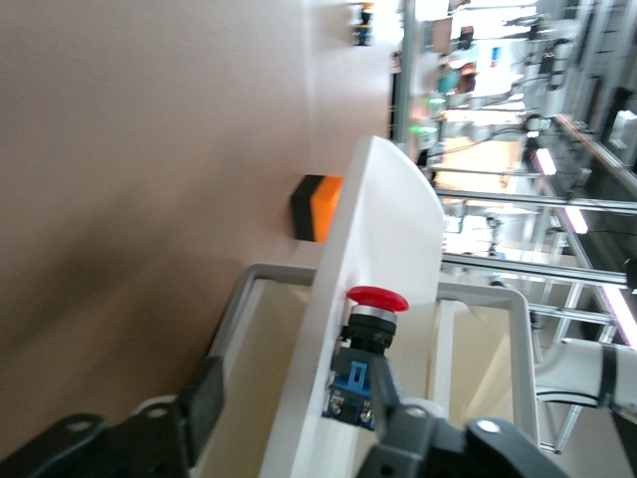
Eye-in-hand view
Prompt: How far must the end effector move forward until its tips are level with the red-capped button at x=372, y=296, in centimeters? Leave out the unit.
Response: 6

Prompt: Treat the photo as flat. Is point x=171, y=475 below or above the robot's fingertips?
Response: below

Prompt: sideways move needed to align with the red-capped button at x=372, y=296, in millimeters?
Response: right: 39

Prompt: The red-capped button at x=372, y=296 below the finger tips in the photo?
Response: no

